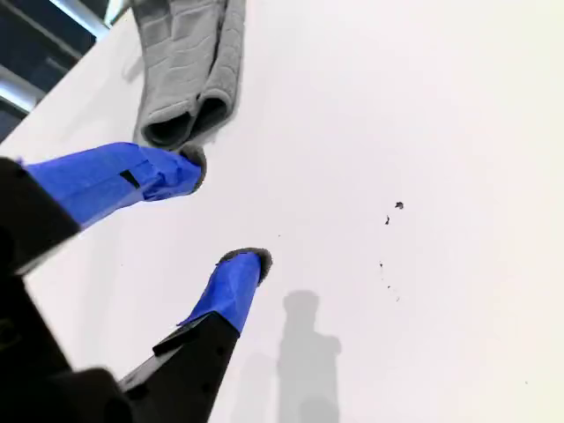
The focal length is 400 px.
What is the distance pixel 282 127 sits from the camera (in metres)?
0.189

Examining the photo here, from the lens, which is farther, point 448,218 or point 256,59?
point 256,59

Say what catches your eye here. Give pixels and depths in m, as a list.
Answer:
- table [424, 132]: 0.148 m

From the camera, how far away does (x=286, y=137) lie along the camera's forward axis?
7.34 inches

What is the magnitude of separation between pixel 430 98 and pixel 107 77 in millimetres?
287

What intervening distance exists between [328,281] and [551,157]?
0.273ft

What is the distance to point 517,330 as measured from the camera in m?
0.112

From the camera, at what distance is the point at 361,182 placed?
0.157 metres

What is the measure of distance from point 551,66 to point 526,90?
0.010 m

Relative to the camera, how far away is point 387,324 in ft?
0.438

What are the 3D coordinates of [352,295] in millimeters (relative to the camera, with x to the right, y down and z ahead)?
(24, 31, 144)

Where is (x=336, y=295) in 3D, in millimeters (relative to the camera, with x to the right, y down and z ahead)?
(19, 31, 147)

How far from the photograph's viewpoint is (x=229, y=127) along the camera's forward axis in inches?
8.34

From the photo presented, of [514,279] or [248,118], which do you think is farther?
[248,118]

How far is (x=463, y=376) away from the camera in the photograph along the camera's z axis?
0.116m

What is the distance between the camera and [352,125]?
0.551 feet
